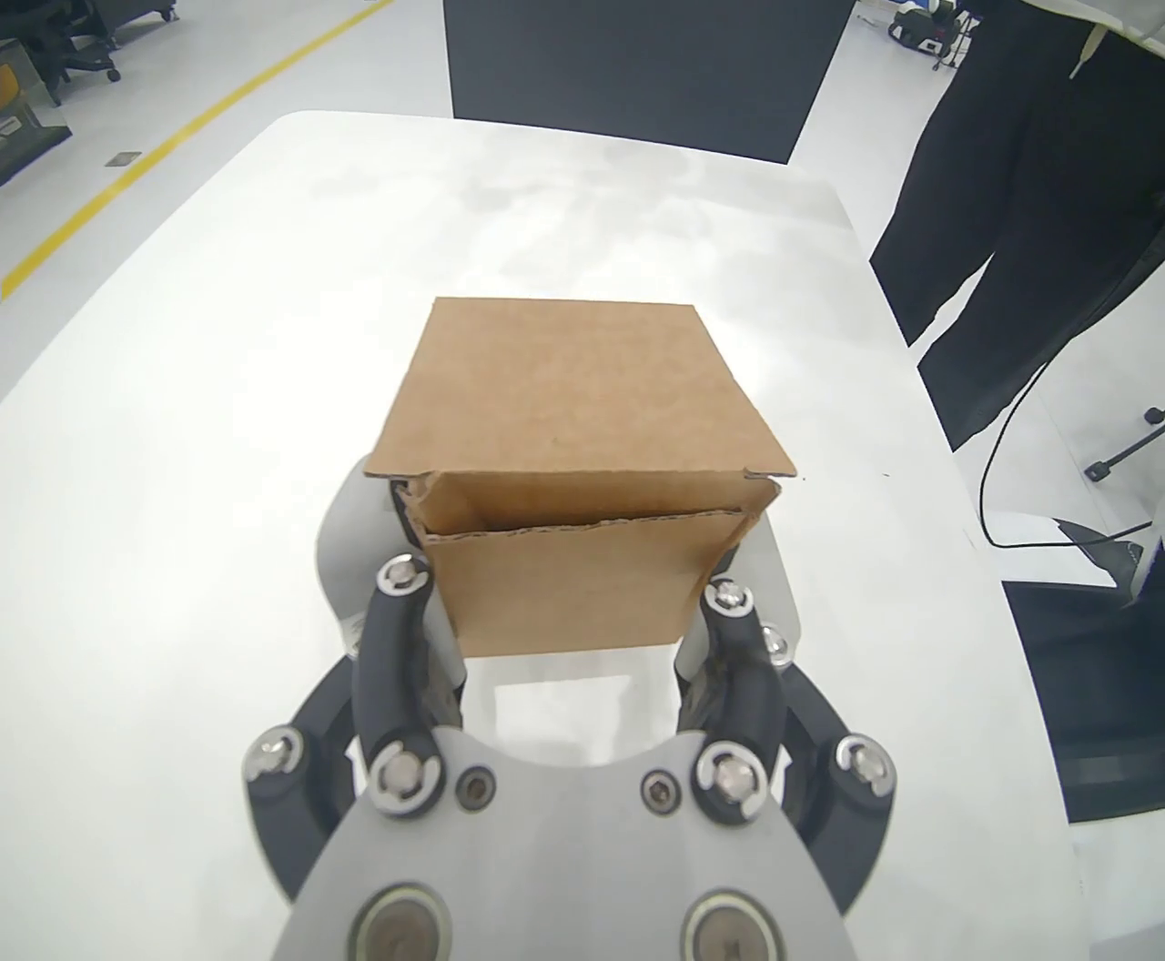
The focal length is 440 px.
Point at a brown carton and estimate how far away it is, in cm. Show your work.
Location: (584, 455)
Edge pixels: (369, 474), (775, 484)
Span in pixels = √((775 − 369)² + (484 − 474)²) = 406 px
Physical span ≈ 8.0 cm
Distance from the camera = focal length × physical span / span in pixels = 440 × 8.0 / 406 = 8.7 cm
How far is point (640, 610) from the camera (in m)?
0.122
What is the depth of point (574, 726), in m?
0.183
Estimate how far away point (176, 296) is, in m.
0.288
